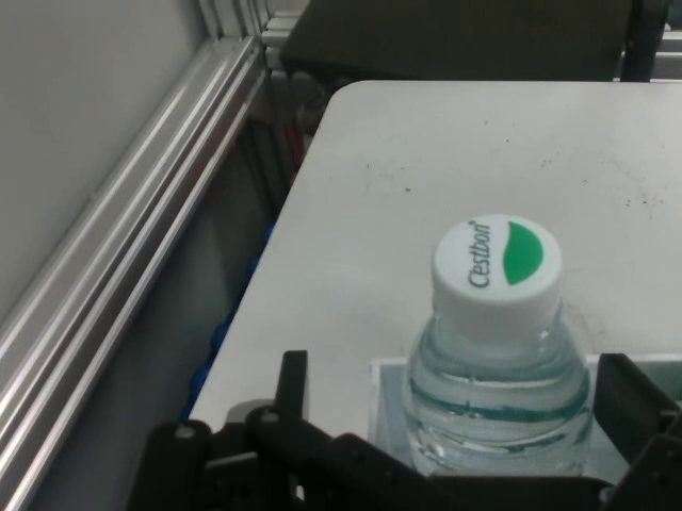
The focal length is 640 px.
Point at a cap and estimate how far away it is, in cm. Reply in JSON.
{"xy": [498, 261], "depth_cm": 18.3}
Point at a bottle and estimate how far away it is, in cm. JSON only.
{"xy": [496, 391], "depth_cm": 19.5}
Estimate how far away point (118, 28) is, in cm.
62.2
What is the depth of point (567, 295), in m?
0.385
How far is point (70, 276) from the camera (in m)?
0.525
